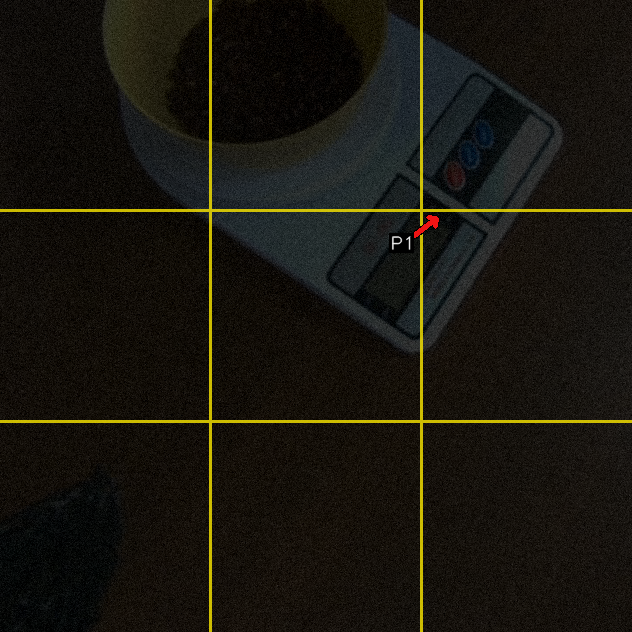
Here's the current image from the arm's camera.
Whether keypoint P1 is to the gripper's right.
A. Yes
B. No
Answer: A. Yes
